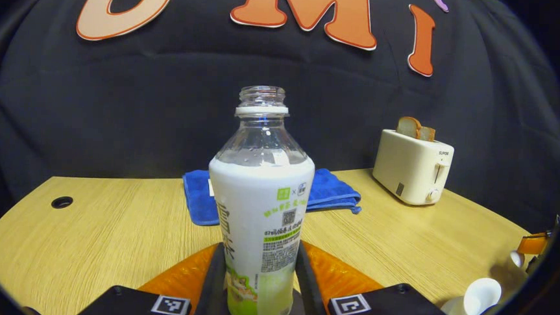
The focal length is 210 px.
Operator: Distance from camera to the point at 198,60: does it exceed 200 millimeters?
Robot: yes
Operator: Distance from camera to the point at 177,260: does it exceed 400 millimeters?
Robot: no
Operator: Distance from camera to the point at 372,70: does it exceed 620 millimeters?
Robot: no
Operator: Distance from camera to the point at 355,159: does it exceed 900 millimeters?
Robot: no
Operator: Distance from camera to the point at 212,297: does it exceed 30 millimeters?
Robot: yes
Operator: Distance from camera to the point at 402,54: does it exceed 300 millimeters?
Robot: yes
